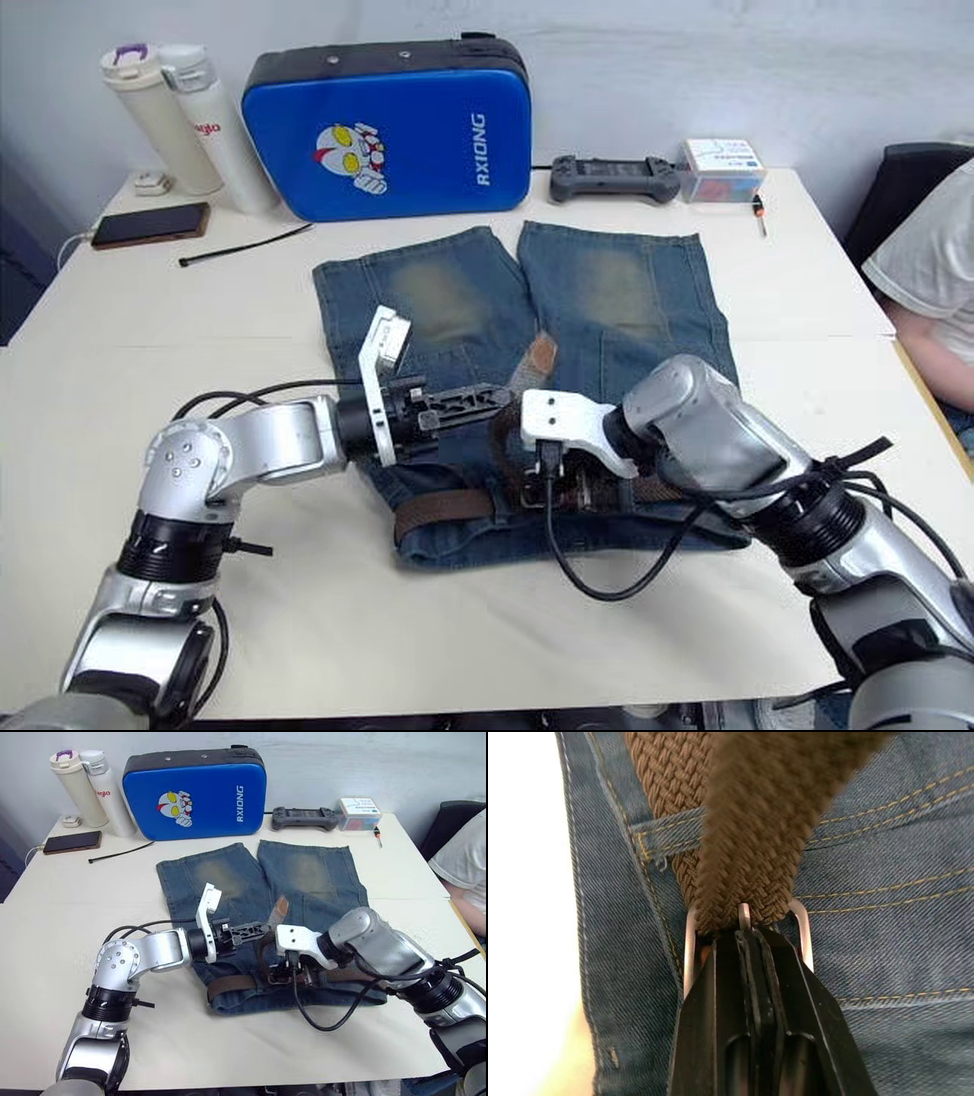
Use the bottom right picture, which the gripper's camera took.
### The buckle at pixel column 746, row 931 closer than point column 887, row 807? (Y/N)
Y.

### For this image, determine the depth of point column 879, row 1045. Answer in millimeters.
~90 millimeters.

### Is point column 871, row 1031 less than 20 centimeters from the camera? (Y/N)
Y.

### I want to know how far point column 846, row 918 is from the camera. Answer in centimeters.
~9.7 centimeters.

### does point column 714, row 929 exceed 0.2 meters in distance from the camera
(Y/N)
N.

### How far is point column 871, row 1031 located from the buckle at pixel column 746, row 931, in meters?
~0.052 meters.

